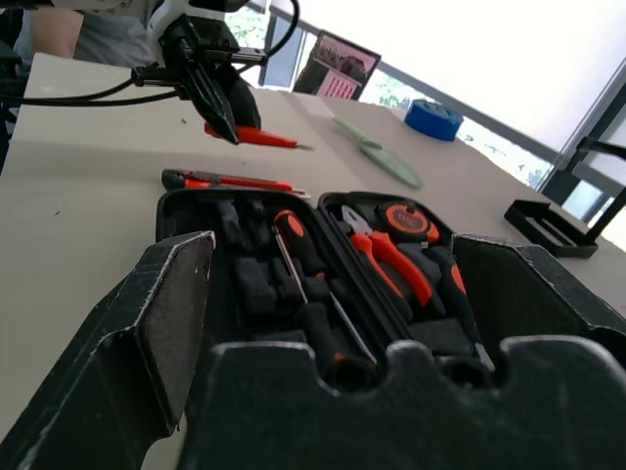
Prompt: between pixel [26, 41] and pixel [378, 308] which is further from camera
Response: pixel [26, 41]

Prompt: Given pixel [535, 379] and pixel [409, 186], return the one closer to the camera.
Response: pixel [535, 379]

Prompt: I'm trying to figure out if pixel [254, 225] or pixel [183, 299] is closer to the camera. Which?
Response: pixel [183, 299]

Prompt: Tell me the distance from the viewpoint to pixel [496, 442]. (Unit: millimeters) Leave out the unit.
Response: 39

